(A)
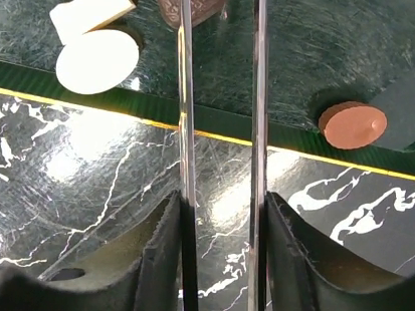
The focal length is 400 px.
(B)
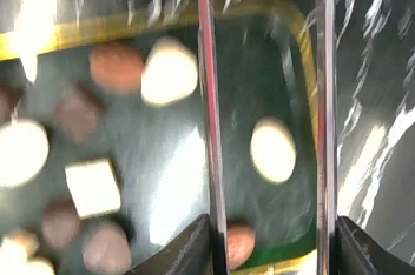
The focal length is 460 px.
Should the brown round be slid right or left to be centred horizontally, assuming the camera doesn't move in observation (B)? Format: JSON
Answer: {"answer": "right"}
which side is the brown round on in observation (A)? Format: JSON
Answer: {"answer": "right"}
